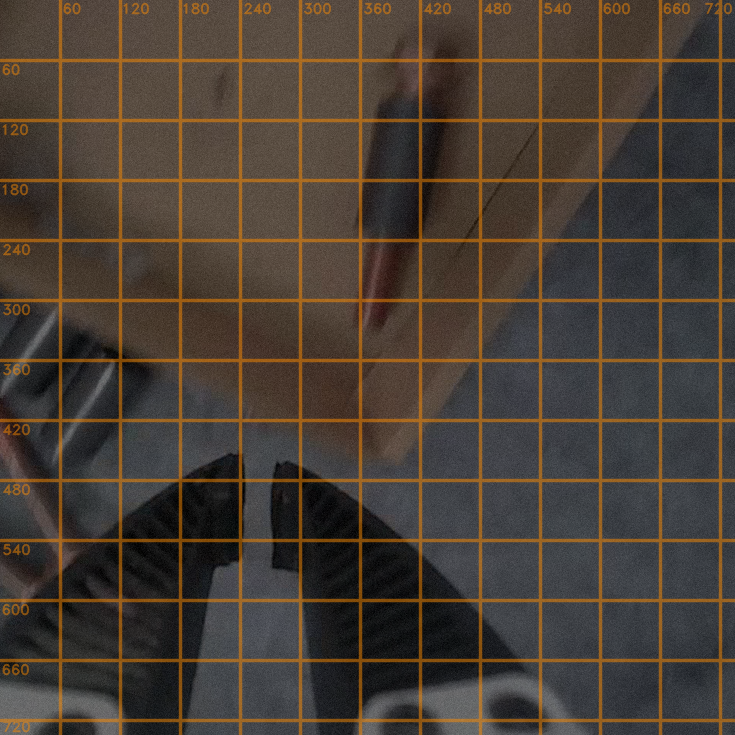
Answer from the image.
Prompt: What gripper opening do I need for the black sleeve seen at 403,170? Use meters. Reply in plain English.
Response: 0.02 m or so.

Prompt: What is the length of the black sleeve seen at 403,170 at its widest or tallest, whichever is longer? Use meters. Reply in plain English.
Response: About 0.04 m.

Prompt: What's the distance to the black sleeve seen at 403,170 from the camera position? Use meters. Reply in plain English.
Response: 0.19 m, roughly.

